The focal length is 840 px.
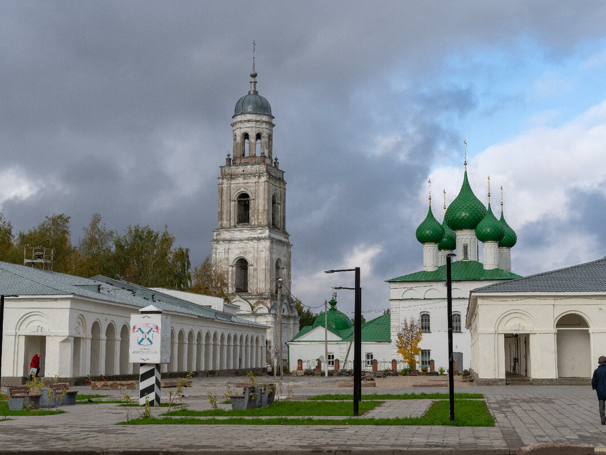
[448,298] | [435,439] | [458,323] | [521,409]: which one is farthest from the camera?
[458,323]

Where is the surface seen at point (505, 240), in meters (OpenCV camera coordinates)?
(16.73, 1.10, 69.68)

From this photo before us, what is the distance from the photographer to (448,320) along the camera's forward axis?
56.5 feet

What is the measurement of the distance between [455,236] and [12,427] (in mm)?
57602

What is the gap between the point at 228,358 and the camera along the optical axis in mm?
63774

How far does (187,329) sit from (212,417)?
1335 inches

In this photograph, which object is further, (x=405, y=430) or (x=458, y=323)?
(x=458, y=323)

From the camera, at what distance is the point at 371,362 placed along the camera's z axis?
68.8m

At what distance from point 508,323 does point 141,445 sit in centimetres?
2464

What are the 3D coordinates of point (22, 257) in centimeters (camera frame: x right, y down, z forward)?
(-2151, 233, 6447)

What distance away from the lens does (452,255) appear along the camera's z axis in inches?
670

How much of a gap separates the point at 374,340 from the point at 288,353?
12.6m

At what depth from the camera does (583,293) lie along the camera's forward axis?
1366 inches

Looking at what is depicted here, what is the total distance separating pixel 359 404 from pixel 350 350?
46918 mm

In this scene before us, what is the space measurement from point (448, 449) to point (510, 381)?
24.6 m

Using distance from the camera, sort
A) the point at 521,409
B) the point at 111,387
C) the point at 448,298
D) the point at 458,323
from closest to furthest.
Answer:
the point at 448,298
the point at 521,409
the point at 111,387
the point at 458,323

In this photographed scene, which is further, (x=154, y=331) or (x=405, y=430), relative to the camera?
(x=154, y=331)

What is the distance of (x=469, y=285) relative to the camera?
6541 centimetres

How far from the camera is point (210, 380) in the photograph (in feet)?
151

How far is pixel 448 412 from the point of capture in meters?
18.8

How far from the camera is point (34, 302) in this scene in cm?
3586

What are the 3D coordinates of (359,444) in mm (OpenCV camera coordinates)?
(881, 3394, 13210)

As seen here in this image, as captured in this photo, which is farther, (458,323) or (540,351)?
(458,323)
